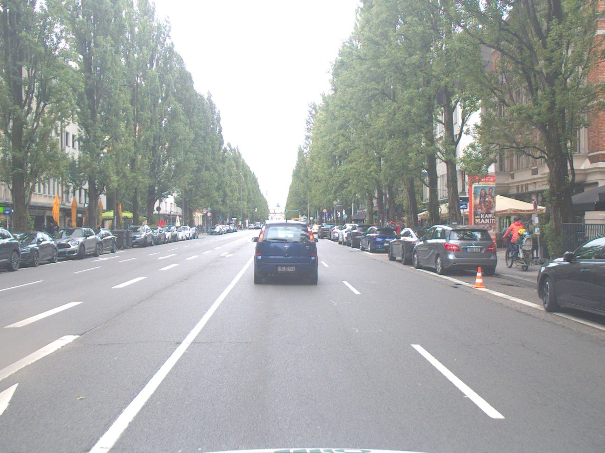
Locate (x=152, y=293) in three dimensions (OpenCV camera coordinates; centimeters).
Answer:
(-335, 144, 1353)

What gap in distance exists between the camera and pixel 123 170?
5414cm

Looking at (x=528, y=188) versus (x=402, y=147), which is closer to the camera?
(x=402, y=147)

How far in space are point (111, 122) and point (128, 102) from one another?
27.8 feet

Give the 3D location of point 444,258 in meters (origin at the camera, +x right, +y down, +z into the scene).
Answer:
(4.47, 0.97, 19.40)

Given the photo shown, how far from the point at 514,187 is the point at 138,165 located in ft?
117

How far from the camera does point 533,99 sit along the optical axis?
76.9ft

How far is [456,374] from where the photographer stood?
638cm

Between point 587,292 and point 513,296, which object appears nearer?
point 587,292

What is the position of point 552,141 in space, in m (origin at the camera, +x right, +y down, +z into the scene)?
(9.11, -2.95, 22.42)

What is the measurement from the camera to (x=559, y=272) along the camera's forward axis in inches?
425

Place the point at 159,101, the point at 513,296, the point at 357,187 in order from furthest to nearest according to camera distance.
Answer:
1. the point at 159,101
2. the point at 357,187
3. the point at 513,296

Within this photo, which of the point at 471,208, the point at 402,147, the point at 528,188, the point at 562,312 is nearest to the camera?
the point at 562,312

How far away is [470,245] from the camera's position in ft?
61.8

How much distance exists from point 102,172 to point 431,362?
4802 centimetres

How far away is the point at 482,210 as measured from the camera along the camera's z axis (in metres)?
32.5

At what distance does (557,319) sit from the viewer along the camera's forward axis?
33.5 ft

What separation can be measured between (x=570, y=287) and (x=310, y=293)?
5472 mm

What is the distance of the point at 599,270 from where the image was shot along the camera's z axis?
968cm

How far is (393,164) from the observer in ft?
137

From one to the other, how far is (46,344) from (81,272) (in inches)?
574

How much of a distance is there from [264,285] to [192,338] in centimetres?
718

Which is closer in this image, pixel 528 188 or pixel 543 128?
pixel 543 128
